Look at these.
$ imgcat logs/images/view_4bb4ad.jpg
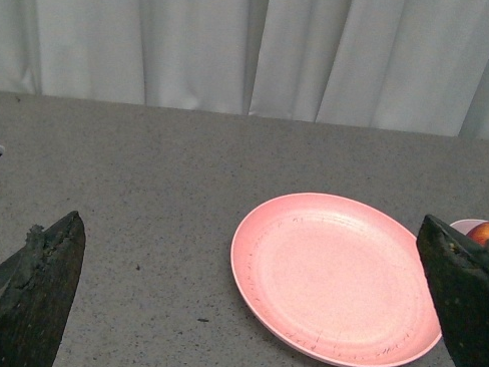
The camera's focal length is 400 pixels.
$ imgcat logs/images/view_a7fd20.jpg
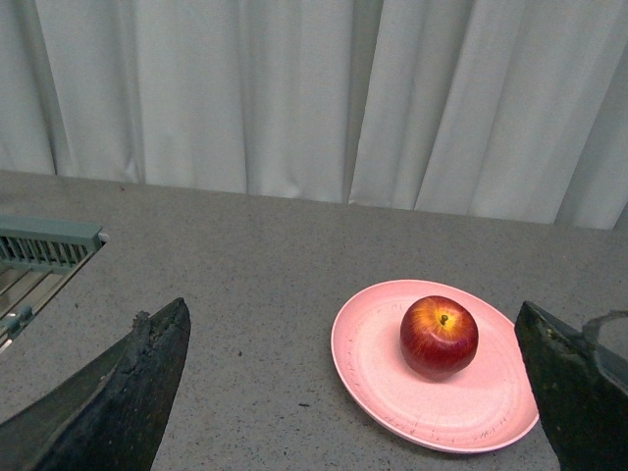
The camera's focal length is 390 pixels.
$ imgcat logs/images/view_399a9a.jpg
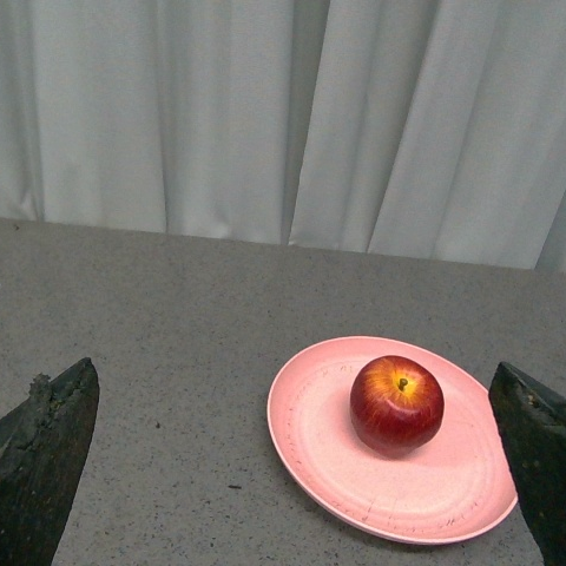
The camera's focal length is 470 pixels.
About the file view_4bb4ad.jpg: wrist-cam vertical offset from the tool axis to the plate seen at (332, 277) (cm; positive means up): -26.9
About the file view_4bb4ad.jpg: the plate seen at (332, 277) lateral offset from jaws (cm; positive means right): +12.3
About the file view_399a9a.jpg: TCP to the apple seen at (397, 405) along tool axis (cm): 20.5
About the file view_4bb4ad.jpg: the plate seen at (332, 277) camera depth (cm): 43.7
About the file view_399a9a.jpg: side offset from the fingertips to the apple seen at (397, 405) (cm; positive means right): +11.3
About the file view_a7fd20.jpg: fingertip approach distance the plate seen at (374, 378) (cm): 20.6
